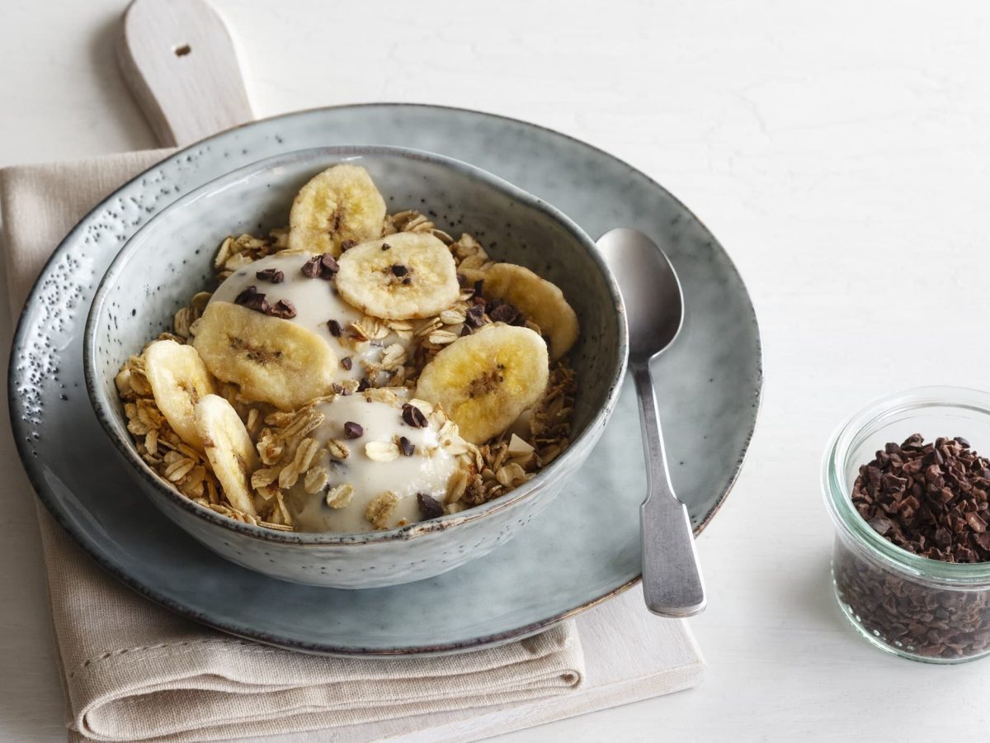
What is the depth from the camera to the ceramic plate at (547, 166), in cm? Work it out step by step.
Edges: (9, 378), (761, 378)
Actual size across the line of sight ≈ 24.2 cm
Apparent size = 761 - 9 = 752 px
Focal length ≈ 2380 px
Depth = focal length × actual size / apparent size = 2380 × 24.2 / 752 = 76.6 cm
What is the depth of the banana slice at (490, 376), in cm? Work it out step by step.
Edges: (448, 418), (535, 331)
Actual size across the line of sight ≈ 3.9 cm
Apparent size = √((535 - 448)² + (418 - 331)²) = 123 px
Depth = focal length × actual size / apparent size = 2380 × 3.9 / 123 = 75.5 cm
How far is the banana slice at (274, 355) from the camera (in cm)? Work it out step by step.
Edges: (193, 338), (334, 381)
Actual size across the line of sight ≈ 4.7 cm
Apparent size = √((334 - 193)² + (381 - 338)²) = 147 px
Depth = focal length × actual size / apparent size = 2380 × 4.7 / 147 = 76.1 cm
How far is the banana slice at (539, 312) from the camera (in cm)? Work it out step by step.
Edges: (491, 265), (575, 342)
Actual size across the line of sight ≈ 3.7 cm
Apparent size = √((575 - 491)² + (342 - 265)²) = 114 px
Depth = focal length × actual size / apparent size = 2380 × 3.7 / 114 = 77.2 cm
